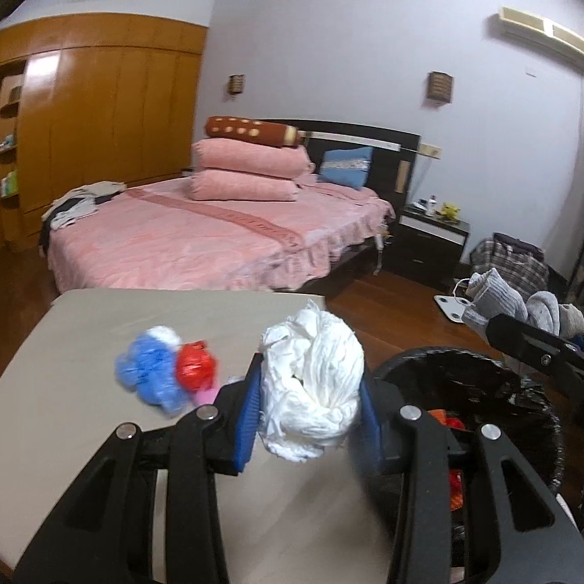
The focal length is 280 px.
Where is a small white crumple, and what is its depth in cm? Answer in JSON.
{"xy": [312, 365], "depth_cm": 9.6}
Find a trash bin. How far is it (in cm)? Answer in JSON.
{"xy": [467, 384], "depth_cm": 41.4}
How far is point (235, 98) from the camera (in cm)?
247.6
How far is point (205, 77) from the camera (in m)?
2.54
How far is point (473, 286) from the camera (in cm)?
12.7
